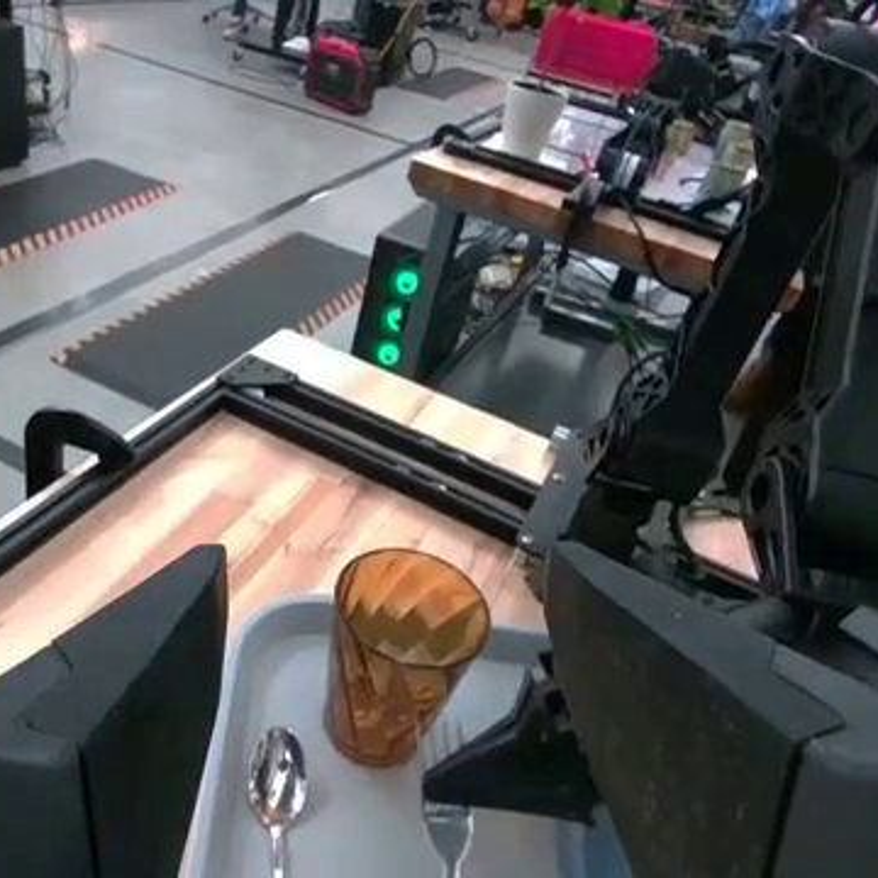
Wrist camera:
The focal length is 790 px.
Prompt: If this photo were mirrored horizontally, which would appear on the left, the spoon @ x=279, y=784 or the amber cup @ x=413, y=620?
Options: the spoon | the amber cup
Response: the amber cup

Prompt: If a card slides sideways across the lens and the amber cup @ x=413, y=620 is still visible after the spoon @ x=279, y=784 is hidden, which side did the card come from, right or left?
Options: left | right
Response: left

